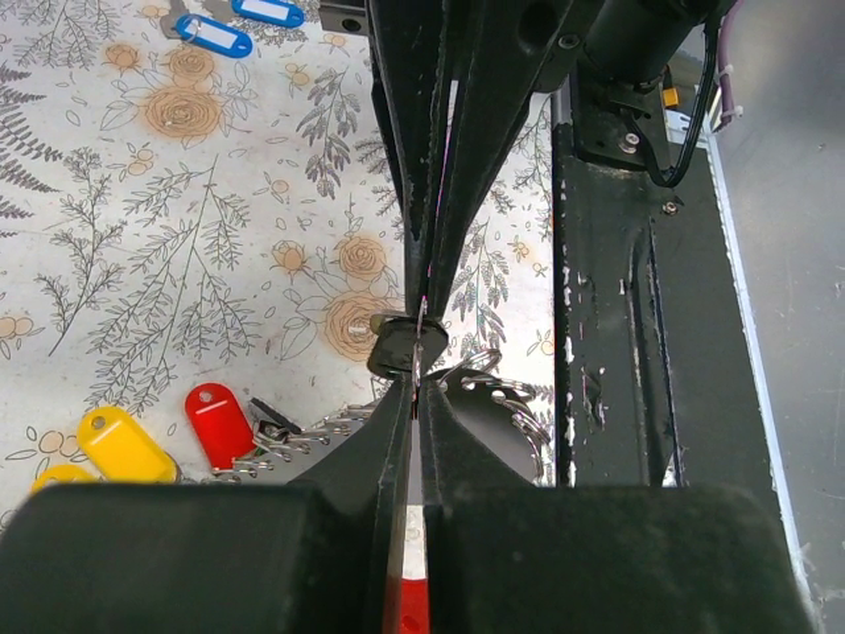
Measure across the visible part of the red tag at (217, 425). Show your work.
True size ≈ 2.0 cm
Opposite edges: (198, 435), (241, 413)
Apparent size = √((241 − 198)² + (435 − 413)²) = 48 px
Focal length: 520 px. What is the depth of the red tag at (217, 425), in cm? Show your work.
Depth = focal length × true size / apparent size = 520 × 2.0 / 48 = 21.7 cm
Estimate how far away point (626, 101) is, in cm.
37.2
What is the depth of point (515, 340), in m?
0.284
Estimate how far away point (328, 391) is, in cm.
25.0
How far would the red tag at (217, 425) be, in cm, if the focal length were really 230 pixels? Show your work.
Depth = focal length × true size / apparent size = 230 × 2.0 / 48 = 9.6 cm
